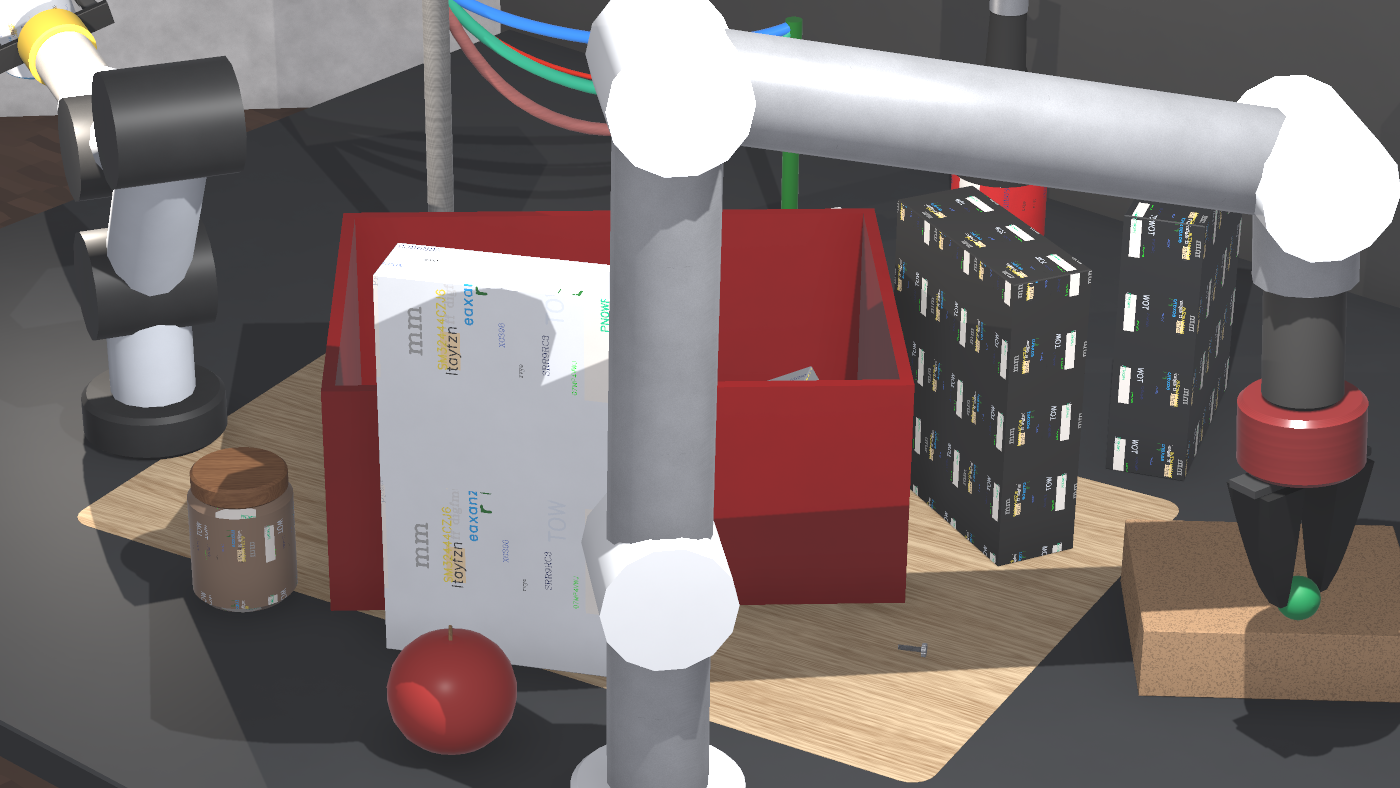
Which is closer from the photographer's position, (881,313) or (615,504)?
(615,504)

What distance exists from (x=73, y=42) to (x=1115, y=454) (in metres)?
0.911

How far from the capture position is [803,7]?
3.090 meters

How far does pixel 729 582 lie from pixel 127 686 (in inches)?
19.11

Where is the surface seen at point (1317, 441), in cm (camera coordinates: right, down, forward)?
(36.9, 2.8, 199.9)

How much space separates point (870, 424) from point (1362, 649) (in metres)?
0.360

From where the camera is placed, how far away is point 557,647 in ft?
7.359

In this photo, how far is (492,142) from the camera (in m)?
3.085

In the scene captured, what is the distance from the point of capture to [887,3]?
3024 mm

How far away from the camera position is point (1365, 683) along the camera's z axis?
222.0cm

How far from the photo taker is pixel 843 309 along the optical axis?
8.387ft

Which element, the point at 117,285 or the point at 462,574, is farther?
the point at 117,285

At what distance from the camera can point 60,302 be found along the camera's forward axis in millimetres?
2765

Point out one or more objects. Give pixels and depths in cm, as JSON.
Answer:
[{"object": "ball", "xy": [1302, 599], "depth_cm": 207.2}, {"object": "box", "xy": [492, 448], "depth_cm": 218.6}]

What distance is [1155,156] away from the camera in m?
1.912

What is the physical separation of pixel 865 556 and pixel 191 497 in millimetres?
467

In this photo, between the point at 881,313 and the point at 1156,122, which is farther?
the point at 881,313

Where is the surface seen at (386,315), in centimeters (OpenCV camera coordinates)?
(-20.3, -5.1, 216.0)
